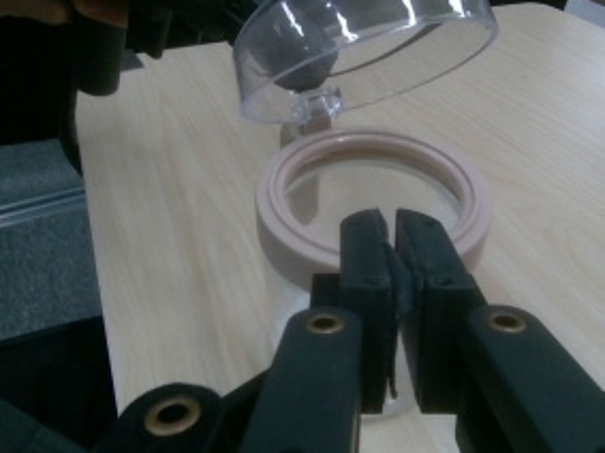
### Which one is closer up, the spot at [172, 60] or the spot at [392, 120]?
The spot at [392, 120]

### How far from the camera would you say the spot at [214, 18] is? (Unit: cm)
About 17.6 centimetres

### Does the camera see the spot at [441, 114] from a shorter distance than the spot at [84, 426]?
No

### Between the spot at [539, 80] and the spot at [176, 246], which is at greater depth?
The spot at [539, 80]

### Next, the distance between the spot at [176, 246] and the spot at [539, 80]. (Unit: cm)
About 35.7 centimetres

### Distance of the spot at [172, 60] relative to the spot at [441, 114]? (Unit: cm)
About 26.0 centimetres

